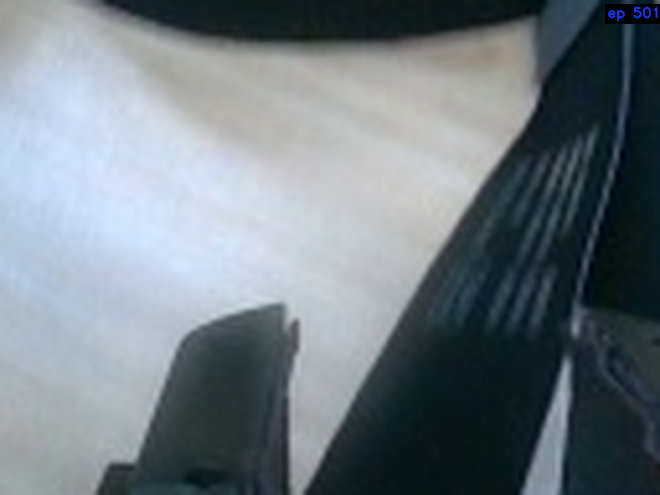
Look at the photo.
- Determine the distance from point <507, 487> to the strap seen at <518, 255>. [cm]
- Estimated: 3.3 cm.
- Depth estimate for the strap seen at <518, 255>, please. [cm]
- The strap seen at <518, 255> sits about 15.1 cm away.
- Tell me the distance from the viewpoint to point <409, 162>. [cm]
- Maybe 17.6 cm.
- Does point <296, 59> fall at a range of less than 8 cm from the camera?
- no
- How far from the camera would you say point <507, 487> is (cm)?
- Somewhere near 13.2 cm.
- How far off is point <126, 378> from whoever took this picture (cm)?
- Around 15.5 cm.
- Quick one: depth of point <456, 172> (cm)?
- Its depth is about 17.6 cm.
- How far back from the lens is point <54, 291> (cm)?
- The depth is 16.0 cm.
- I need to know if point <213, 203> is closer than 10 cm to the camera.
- no
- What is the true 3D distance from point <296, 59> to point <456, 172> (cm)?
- My estimate is 3.1 cm.
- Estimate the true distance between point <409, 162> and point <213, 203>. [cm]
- About 3.1 cm.
